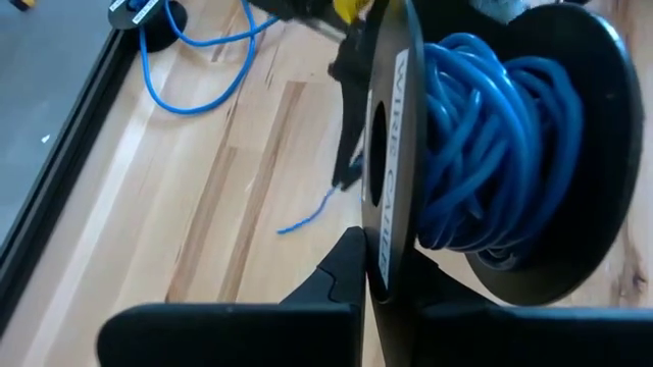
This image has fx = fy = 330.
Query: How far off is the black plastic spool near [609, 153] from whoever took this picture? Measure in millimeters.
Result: about 71 millimeters
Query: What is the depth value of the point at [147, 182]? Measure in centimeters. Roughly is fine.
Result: about 30 centimeters
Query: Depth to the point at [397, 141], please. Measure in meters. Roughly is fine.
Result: about 0.08 meters
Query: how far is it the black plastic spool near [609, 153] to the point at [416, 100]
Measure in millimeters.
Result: about 46 millimeters
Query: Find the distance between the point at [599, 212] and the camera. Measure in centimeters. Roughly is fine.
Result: about 7 centimeters
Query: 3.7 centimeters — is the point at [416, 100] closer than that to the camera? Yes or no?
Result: no
